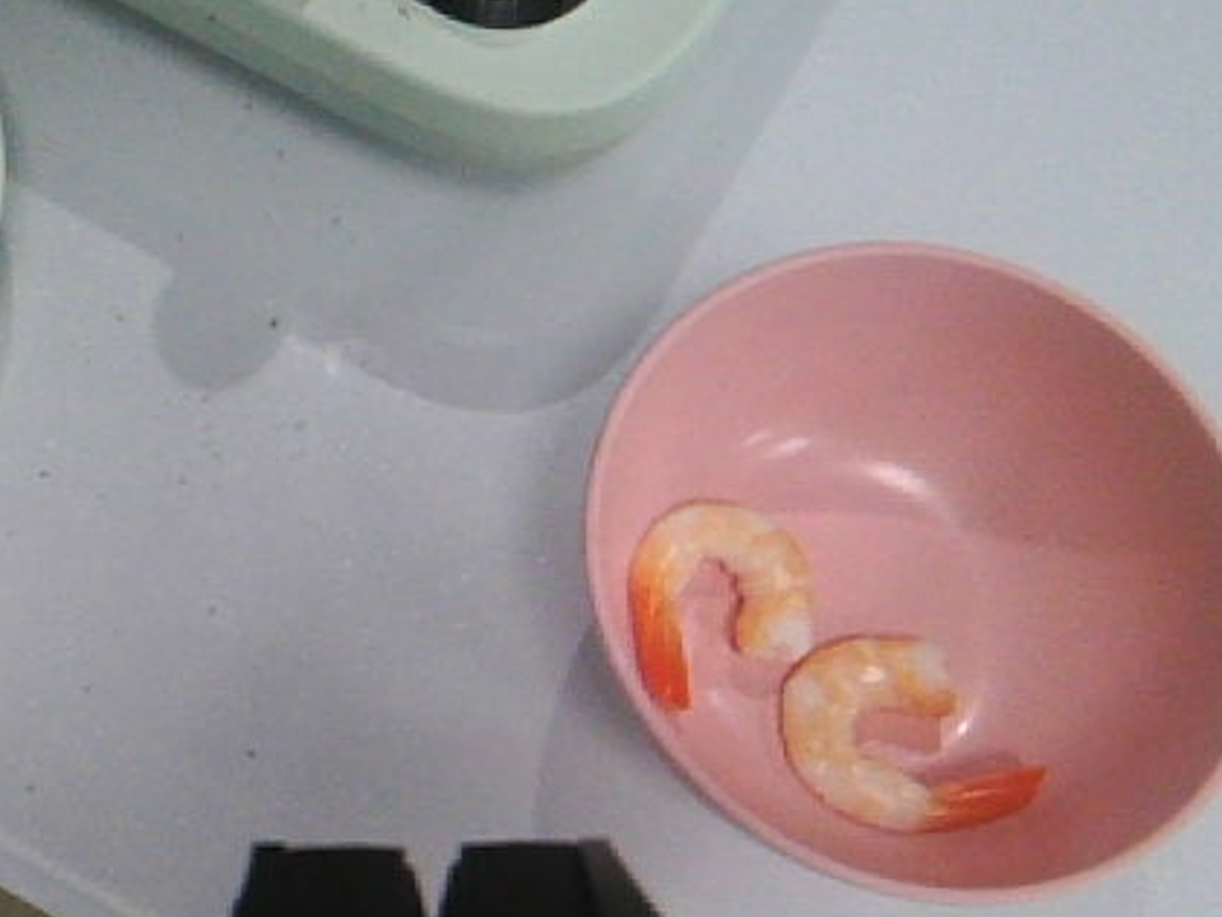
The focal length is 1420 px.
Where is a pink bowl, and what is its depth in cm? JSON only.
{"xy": [999, 483], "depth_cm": 32.1}
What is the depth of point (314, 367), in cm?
34.4
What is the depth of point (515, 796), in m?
0.31
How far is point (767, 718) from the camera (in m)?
0.31
